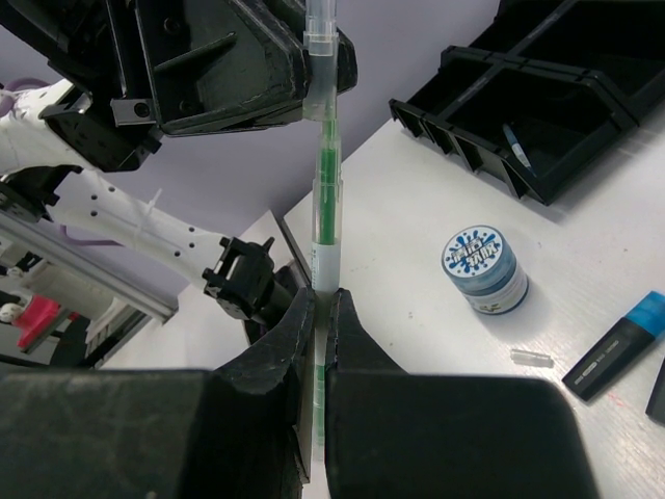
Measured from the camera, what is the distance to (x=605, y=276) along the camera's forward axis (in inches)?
14.61

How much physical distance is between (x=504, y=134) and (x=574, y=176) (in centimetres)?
16.1

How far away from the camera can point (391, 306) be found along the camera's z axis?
50.2 centimetres

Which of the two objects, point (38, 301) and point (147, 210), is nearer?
point (147, 210)

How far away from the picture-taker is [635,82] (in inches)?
18.78

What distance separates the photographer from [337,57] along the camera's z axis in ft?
0.370

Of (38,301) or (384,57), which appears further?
(38,301)

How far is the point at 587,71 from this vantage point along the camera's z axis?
1.393ft

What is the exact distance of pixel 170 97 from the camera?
15.6 centimetres

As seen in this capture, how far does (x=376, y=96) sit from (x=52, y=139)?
589mm

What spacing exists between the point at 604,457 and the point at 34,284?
116.8 centimetres

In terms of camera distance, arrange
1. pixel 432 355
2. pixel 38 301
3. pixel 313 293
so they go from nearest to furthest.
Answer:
pixel 313 293
pixel 432 355
pixel 38 301

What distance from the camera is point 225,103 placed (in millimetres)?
145

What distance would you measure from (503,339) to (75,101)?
0.407 metres

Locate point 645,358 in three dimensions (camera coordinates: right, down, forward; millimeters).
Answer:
(239, 87, 316)

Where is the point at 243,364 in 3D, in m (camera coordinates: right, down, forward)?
(-0.020, 0.024, 0.081)

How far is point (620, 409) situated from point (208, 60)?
0.361 meters

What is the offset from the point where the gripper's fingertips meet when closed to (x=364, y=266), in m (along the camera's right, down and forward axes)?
(0.038, 0.009, 0.425)

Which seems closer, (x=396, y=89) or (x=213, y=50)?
(x=213, y=50)

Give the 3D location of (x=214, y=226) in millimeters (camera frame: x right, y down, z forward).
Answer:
(-251, -41, 807)

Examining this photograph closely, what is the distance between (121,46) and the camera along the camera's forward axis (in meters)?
0.165

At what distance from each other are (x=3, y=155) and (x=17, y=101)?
6.7cm

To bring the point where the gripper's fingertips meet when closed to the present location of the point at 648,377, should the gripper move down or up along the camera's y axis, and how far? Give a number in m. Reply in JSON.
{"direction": "down", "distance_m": 0.081}

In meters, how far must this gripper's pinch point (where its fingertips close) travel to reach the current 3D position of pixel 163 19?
0.122

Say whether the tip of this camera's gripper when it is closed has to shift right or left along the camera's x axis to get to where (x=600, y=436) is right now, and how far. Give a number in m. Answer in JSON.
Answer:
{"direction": "right", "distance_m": 0.201}

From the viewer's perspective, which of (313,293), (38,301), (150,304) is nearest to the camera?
(313,293)

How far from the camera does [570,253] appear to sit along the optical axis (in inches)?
15.87
